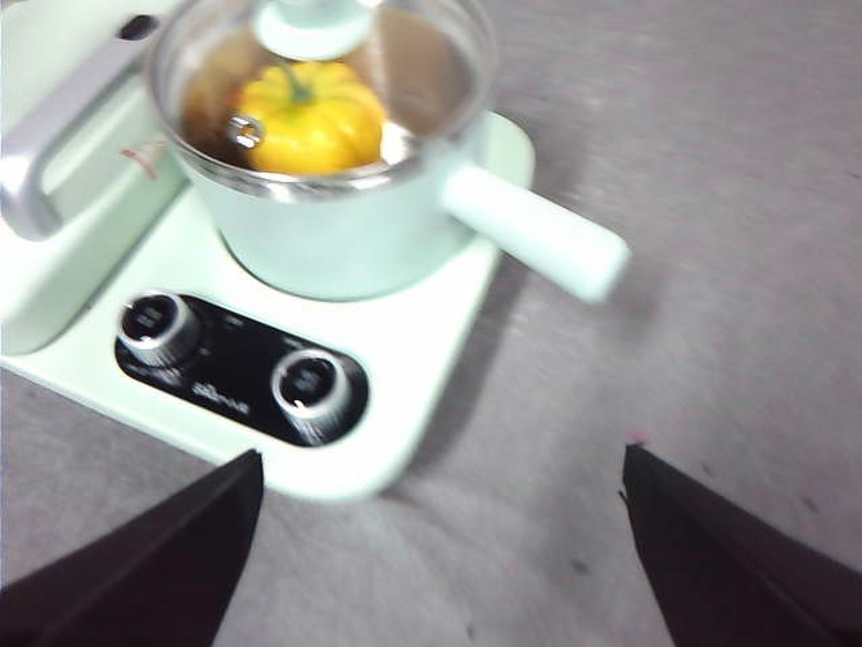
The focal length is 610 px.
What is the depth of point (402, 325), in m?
0.311
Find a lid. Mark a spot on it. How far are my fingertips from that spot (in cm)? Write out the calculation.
Where the fingertips would meet: at (446, 467), depth ≈ 12.3 cm
Lid: at (274, 90), depth ≈ 32.3 cm
Forward = object depth - fingertip depth = 32.3 - 12.3 = 20.0 cm
Right of the fingertips ≈ -9.0 cm
Down from the fingertips ≈ -15.2 cm
Distance = √(forward² + right² + down²) = √(20.0² + (-9.0)² + (-15.2)²) = 26.7 cm
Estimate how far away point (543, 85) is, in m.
0.479
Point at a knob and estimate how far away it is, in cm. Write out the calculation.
Pixel: (159, 329)
Edge pixels: (135, 299), (181, 358)
Size in pixels = √((181 - 135)² + (358 - 299)²) = 75 px
Real size ≈ 3.6 cm
Distance from the camera = focal length × real size / size in pixels = 610 × 3.6 / 75 = 29.3 cm
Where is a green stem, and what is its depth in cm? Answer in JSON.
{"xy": [301, 95], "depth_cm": 31.9}
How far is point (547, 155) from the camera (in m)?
0.443
